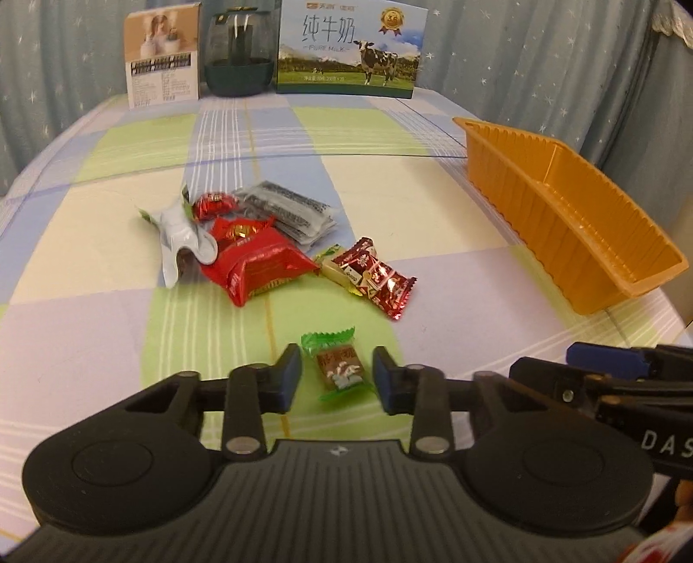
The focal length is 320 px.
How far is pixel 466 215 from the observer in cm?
30.0

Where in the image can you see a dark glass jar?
(241,56)

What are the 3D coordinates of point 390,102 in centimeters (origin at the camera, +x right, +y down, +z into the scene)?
(9.8, -31.9, 53.9)

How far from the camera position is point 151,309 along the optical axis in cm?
18.3

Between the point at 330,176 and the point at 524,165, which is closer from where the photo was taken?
the point at 330,176

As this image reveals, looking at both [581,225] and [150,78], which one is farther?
[150,78]

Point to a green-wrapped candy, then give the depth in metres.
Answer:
(340, 368), 0.158 metres

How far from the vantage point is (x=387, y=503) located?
0.045 m

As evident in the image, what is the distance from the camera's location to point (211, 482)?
4.8 centimetres

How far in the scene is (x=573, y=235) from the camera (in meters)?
0.199

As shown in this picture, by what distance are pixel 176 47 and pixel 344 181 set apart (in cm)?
41.2

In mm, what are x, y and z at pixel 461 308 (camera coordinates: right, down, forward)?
(86, 24, 214)

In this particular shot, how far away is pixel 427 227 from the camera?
0.910 ft

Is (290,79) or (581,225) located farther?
(290,79)

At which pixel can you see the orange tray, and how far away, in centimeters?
[563, 242], 21.5 centimeters

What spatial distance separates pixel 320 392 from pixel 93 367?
0.138 m

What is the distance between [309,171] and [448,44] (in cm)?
71.4

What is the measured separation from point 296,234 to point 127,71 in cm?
49.2

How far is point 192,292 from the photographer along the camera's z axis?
0.198 meters

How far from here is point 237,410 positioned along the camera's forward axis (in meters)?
0.073

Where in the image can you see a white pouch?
(182,234)

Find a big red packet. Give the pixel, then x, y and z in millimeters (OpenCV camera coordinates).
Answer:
(256, 264), at (-47, -6, 183)

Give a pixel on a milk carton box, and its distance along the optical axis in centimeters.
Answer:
[351,47], 48.5 centimeters
